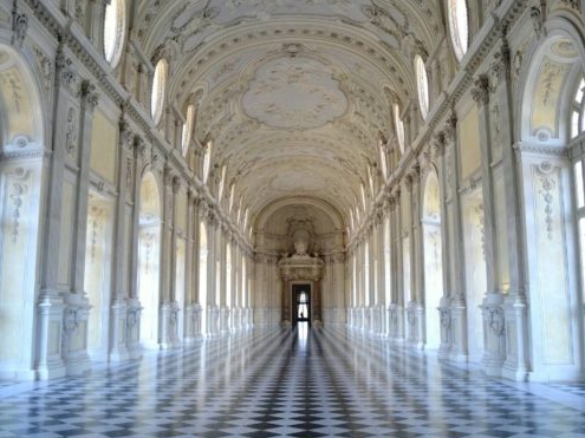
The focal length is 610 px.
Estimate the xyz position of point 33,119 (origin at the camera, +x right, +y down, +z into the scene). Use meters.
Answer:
(-4.84, -1.86, 11.35)

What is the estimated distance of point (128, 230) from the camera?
54.9 feet

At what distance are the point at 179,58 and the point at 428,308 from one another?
11937mm

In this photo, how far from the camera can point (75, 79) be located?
12807 millimetres

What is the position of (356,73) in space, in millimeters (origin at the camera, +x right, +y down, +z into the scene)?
(2612, -5950, 24855)

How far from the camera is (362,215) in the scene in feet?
129

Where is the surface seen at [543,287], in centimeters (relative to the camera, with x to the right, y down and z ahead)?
(442, 121, 1074)

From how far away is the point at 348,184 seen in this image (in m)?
41.6

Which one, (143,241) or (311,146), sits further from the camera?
(311,146)

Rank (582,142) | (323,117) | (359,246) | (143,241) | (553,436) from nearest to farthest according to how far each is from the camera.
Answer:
(553,436) → (582,142) → (143,241) → (323,117) → (359,246)

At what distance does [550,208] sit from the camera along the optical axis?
36.1 ft

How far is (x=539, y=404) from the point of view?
8.09 m

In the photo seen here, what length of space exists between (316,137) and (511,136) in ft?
79.4

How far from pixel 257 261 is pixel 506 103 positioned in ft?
135

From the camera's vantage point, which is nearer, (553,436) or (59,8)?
(553,436)

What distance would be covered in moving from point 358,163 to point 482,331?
2229 cm

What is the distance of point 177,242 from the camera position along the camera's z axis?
77.2 feet

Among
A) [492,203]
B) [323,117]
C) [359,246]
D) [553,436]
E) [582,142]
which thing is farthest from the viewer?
[359,246]

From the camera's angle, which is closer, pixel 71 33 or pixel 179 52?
pixel 71 33

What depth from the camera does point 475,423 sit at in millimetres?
6742

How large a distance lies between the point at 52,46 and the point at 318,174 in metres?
32.2

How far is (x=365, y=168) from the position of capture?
34895 millimetres

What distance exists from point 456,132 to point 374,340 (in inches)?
459
